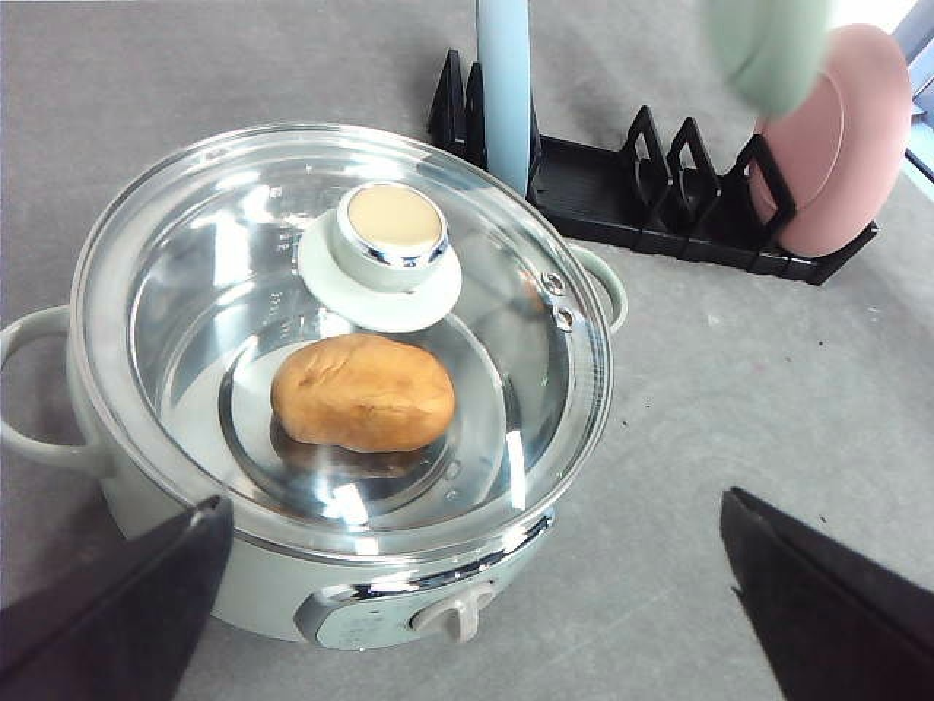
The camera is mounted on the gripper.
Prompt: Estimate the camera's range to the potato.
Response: Approximately 33.0 cm.

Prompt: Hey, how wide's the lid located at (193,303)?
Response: About 23.9 cm, judging by the image.

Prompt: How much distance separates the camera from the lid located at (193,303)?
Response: The lid located at (193,303) sits about 34.4 cm away.

